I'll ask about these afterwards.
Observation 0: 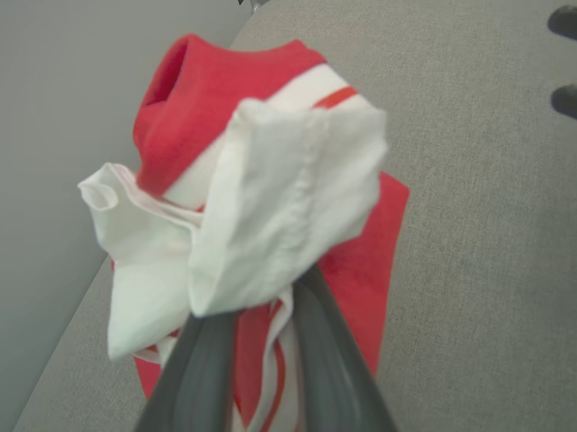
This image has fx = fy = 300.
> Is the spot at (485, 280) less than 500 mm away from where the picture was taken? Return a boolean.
True
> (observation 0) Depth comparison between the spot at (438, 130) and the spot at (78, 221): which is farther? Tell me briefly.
Probably the spot at (78, 221).
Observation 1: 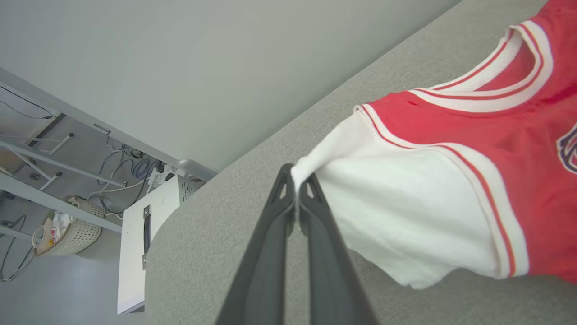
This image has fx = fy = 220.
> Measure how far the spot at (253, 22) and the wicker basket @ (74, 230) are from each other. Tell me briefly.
My estimate is 1168 mm.
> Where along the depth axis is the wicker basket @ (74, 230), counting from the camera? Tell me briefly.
921 mm or so.
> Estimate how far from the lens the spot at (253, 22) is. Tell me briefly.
Close to 400 mm.
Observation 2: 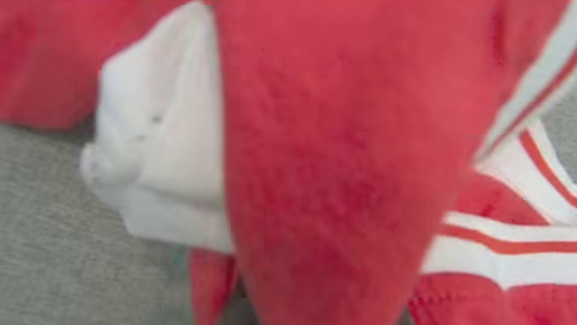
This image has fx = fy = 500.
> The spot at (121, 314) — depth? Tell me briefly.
Close to 156 mm.
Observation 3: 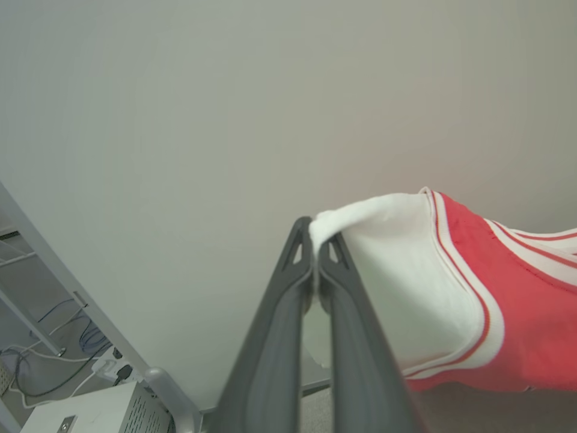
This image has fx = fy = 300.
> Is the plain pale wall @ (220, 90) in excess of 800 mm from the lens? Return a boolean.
False
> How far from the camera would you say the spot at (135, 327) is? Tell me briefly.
Roughly 503 mm.
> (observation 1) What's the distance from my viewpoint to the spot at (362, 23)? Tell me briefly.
Estimated at 468 mm.
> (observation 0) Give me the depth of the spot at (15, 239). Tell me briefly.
Close to 374 mm.
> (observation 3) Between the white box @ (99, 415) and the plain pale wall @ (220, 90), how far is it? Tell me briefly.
Best guess: 681 mm.
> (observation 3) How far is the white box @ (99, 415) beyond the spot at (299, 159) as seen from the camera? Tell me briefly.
It's 229 mm deeper.
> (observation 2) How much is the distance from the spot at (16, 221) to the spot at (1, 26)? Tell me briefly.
Around 60 mm, point to point.
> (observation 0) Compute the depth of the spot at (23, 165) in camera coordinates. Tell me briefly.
I'd estimate 349 mm.
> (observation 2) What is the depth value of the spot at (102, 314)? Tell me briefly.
Roughly 155 mm from the viewpoint.
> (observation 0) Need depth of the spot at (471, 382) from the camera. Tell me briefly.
226 mm or so.
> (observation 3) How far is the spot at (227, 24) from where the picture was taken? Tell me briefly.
The camera is 298 mm from the spot at (227, 24).
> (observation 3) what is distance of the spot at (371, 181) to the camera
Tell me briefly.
The depth is 390 mm.
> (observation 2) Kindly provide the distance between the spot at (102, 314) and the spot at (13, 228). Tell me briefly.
Best guess: 39 mm.
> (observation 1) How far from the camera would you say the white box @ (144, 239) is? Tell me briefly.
Approximately 648 mm.
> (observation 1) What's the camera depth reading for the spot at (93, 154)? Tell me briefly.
Estimated at 1492 mm.
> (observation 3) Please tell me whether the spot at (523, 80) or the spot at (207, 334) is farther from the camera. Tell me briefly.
The spot at (207, 334) is the farther one.
